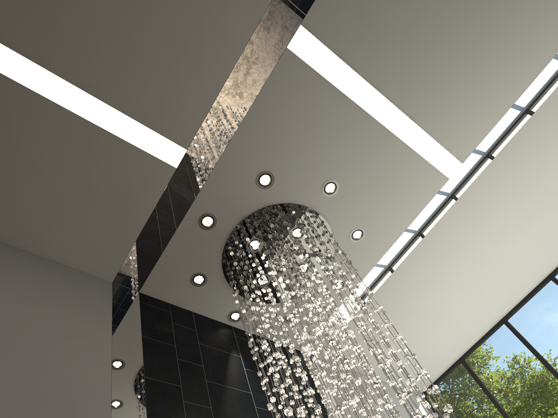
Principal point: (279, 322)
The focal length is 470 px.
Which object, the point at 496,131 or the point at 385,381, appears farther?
the point at 385,381

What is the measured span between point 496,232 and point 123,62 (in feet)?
15.2

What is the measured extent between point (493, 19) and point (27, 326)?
486 centimetres

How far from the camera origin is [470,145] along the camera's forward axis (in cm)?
501

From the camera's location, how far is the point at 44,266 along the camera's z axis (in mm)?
4480

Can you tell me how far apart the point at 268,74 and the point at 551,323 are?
5011 mm

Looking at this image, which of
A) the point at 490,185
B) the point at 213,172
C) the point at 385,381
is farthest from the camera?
the point at 385,381

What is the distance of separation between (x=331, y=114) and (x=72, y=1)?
226 cm

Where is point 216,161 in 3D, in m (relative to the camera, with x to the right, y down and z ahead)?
(-0.59, -1.50, 4.42)

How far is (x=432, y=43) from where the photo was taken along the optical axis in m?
4.24

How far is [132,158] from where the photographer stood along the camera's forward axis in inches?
165

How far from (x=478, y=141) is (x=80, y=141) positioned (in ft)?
13.0

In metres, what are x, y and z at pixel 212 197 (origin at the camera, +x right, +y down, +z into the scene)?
(-0.66, -1.23, 4.63)

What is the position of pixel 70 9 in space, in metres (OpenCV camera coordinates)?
(-1.52, -2.28, 3.43)

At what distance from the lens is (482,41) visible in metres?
4.34

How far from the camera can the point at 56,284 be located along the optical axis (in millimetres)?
4393

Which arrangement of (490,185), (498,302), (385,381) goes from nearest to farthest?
(490,185) → (498,302) → (385,381)

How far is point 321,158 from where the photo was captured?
4.66 m

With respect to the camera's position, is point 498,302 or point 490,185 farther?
point 498,302

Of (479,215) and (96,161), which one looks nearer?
(96,161)

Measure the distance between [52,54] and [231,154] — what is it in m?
1.60

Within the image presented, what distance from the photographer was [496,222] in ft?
19.0

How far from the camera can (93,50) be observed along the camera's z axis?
3.62m
